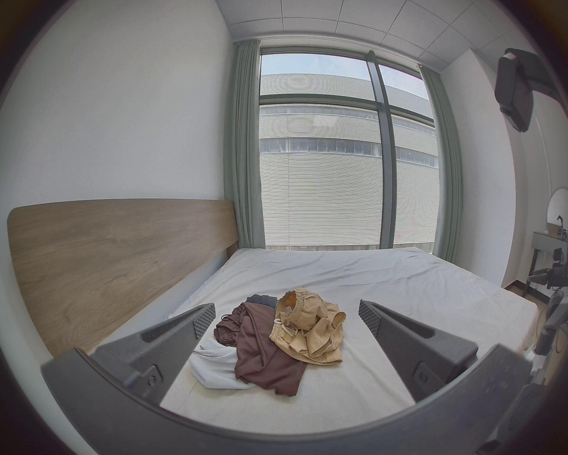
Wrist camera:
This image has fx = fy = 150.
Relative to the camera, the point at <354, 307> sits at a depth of 2 ft.
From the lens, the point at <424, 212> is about 5 ft away.
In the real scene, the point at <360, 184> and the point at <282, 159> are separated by 3 ft, point to point.
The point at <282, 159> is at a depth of 5 ft.
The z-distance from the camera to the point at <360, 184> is 5 ft.
